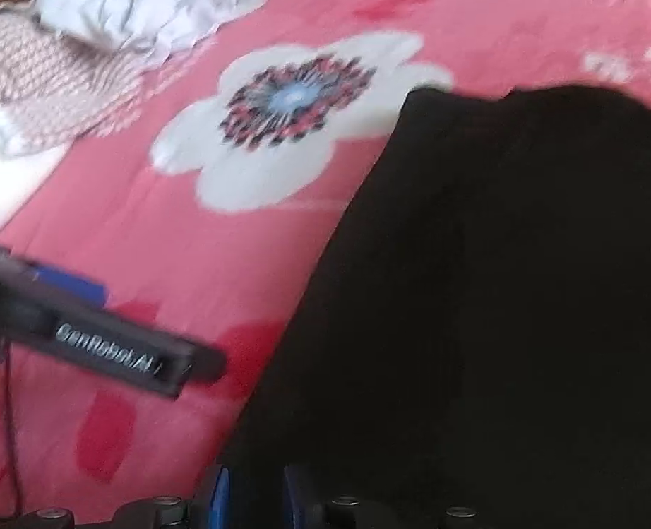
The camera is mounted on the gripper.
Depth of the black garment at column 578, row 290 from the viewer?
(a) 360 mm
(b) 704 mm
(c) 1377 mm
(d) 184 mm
(d) 184 mm
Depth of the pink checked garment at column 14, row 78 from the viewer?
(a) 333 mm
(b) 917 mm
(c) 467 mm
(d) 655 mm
(c) 467 mm
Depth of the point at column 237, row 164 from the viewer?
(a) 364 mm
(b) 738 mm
(a) 364 mm
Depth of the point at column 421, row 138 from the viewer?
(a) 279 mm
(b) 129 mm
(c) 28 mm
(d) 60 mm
(a) 279 mm
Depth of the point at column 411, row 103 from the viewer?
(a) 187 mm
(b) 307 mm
(b) 307 mm
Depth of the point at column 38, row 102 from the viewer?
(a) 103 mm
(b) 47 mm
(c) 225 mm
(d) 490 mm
(d) 490 mm
